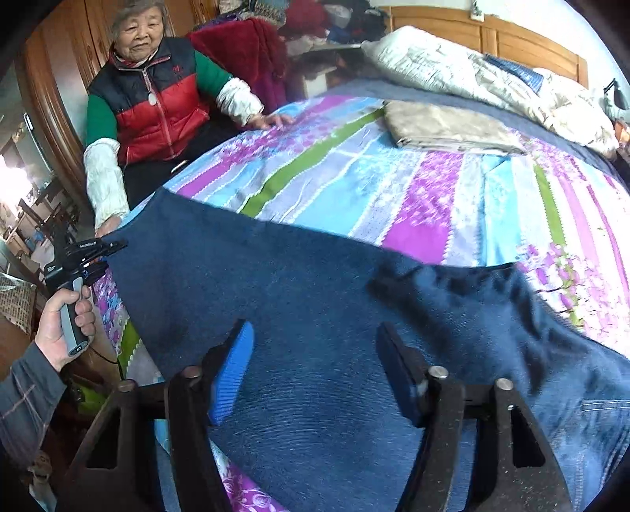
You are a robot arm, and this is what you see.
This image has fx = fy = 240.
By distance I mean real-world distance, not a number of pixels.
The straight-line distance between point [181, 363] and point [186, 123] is 729 mm.
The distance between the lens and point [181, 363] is 180 mm.
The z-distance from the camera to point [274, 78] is 911 mm.
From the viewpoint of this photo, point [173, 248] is 280 mm away.
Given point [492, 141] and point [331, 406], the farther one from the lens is point [492, 141].
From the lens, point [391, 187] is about 340 mm away.
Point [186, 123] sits 594 mm from the camera.
